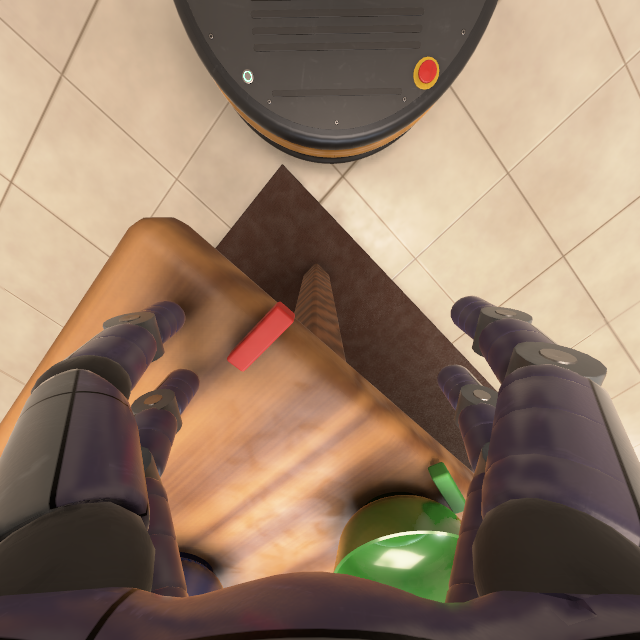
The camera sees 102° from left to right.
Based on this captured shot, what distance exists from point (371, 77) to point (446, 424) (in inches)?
46.95

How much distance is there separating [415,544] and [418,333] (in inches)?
30.77

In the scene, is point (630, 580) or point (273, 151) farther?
point (273, 151)

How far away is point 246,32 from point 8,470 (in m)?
0.679

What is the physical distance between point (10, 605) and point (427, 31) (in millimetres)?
727

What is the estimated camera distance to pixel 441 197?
31.18 inches

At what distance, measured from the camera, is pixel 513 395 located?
2.58 inches

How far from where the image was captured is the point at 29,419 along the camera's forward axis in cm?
5.5

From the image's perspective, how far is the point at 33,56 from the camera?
66.3 centimetres

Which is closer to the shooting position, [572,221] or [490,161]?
[490,161]

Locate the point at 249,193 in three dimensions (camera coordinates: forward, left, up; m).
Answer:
(0.784, 0.215, 0.386)

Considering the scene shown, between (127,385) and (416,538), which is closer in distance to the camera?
(127,385)

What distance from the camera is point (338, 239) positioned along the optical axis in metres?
0.828

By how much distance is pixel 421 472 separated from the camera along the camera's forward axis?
215 mm

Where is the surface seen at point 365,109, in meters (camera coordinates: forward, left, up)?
(0.498, -0.088, 0.407)

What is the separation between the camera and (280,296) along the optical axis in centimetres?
89.6

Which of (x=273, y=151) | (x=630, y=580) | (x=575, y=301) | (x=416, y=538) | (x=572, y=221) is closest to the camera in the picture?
(x=630, y=580)

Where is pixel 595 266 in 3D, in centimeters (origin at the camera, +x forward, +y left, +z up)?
(87.4, -93.6, 18.2)

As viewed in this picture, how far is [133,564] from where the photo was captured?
0.121 feet

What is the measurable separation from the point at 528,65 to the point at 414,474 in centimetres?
103.6

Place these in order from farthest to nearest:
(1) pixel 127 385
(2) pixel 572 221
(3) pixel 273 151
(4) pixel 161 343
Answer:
(2) pixel 572 221, (3) pixel 273 151, (4) pixel 161 343, (1) pixel 127 385

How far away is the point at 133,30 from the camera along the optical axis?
2.121ft

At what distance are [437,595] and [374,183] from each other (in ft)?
2.809
